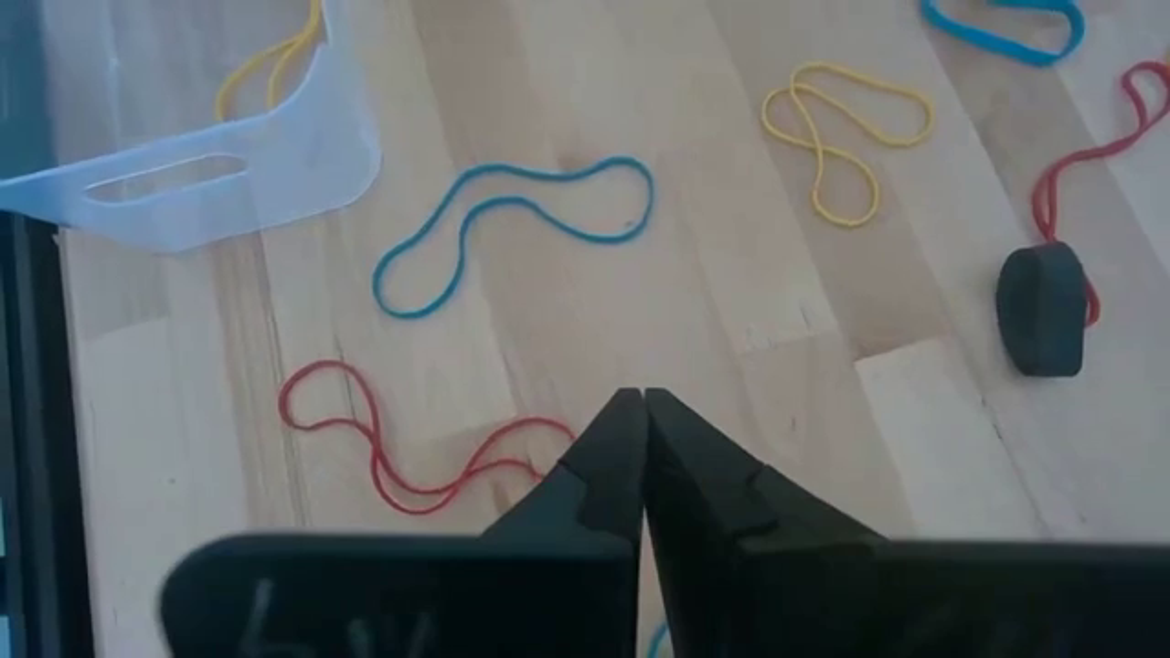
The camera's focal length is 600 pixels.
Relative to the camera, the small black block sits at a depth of 23cm.
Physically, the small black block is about 5cm in length.
